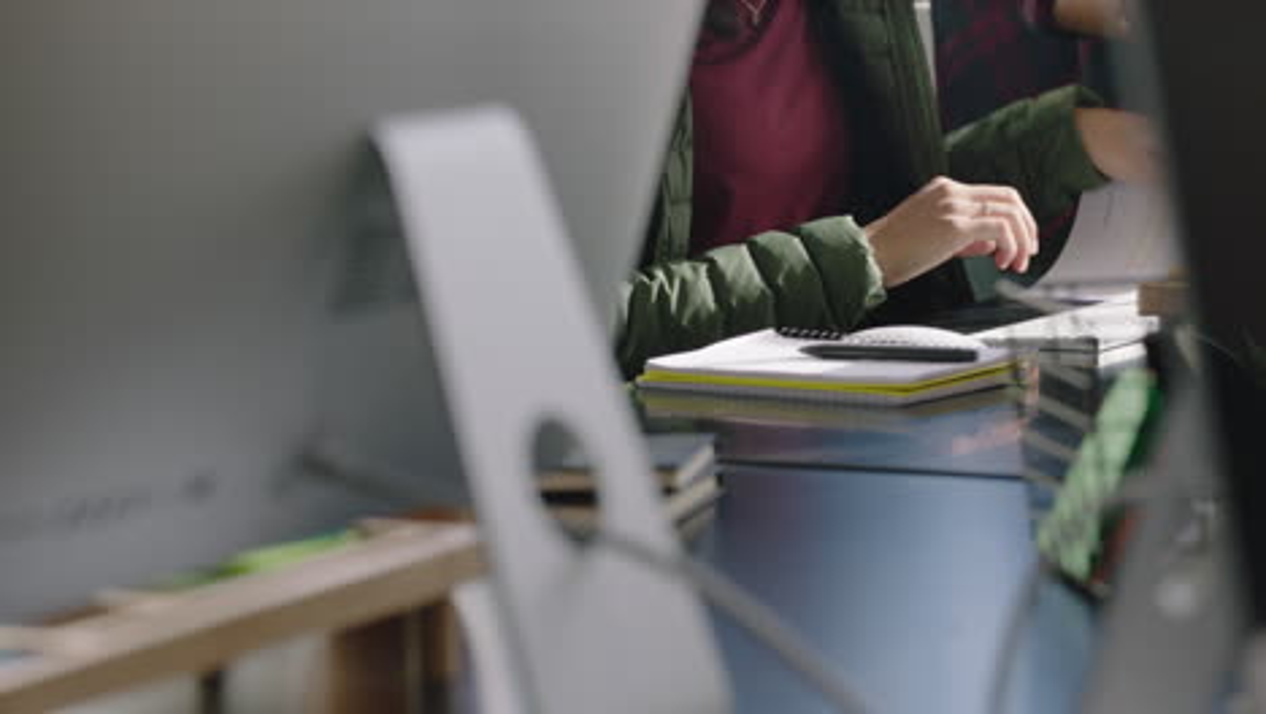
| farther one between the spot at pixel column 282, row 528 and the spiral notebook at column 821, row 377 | the spiral notebook at column 821, row 377 |
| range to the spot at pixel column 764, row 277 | 212.6 cm |
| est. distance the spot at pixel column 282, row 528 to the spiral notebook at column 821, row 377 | 61.2 cm |
